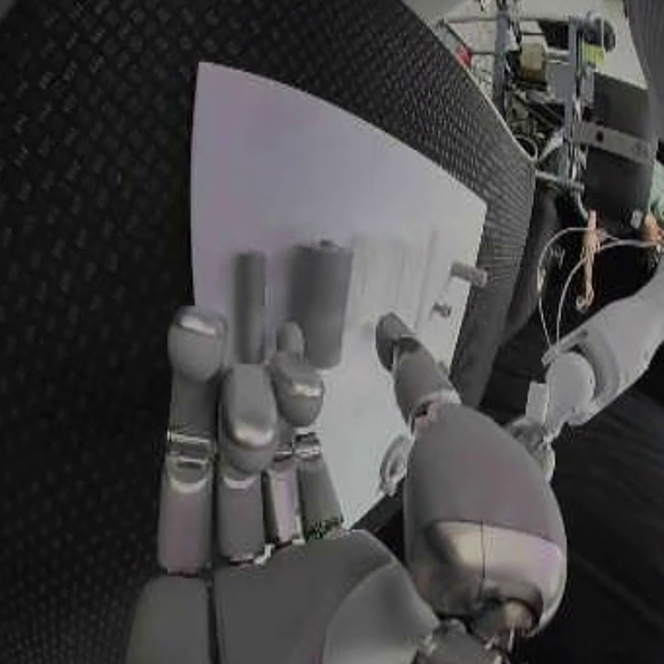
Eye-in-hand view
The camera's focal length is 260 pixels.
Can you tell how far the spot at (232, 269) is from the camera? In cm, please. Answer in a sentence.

By my estimate, the spot at (232, 269) is 13.2 centimetres from the camera.

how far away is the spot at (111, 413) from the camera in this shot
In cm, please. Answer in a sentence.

By my estimate, the spot at (111, 413) is 10.2 centimetres from the camera.

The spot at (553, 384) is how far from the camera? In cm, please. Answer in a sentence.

The distance between the lens and the spot at (553, 384) is 30.0 centimetres.

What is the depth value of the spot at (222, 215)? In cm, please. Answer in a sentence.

In camera coordinates, the spot at (222, 215) has a depth of 12.1 centimetres.

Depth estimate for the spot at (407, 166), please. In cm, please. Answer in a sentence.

The camera is separated from the spot at (407, 166) by 20.2 centimetres.

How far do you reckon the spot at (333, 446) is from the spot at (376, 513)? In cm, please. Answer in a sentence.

distance from the spot at (333, 446) to the spot at (376, 513) is roughly 21.1 centimetres

